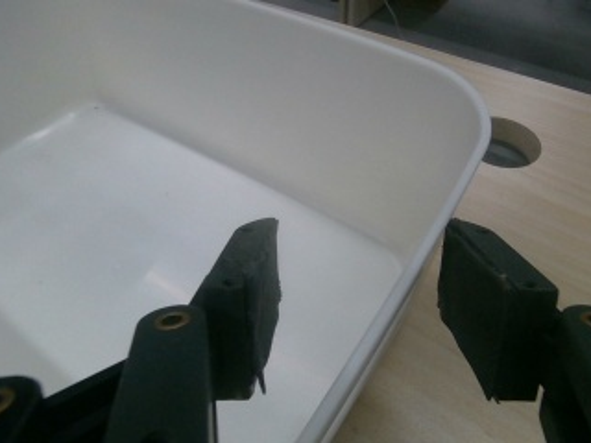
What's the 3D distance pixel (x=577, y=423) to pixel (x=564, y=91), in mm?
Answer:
300 mm
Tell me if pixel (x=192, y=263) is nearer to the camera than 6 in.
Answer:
No
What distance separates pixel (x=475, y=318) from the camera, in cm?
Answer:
7.8 cm
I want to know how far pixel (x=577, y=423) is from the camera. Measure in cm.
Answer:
6.0 cm
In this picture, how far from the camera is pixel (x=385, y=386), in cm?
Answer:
16.3 cm
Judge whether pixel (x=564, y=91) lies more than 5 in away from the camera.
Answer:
Yes
